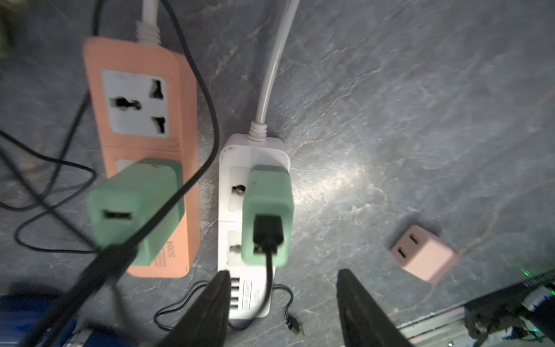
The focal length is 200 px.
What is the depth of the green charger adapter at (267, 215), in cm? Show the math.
Actual size ≈ 2.6 cm
Edge pixels: (242, 214), (292, 217)
Size in pixels = √((292 − 242)² + (217 − 214)²) = 50 px
Distance = focal length × actual size / size in pixels = 200 × 2.6 / 50 = 10.4 cm
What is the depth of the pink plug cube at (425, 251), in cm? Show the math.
Actual size ≈ 4.2 cm
Edge pixels: (409, 272), (438, 237)
Size in pixels = √((438 − 409)² + (272 − 237)²) = 45 px
Distance = focal length × actual size / size in pixels = 200 × 4.2 / 45 = 18.7 cm
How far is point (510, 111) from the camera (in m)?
0.17
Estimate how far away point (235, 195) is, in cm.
13.9
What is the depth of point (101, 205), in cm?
8.6
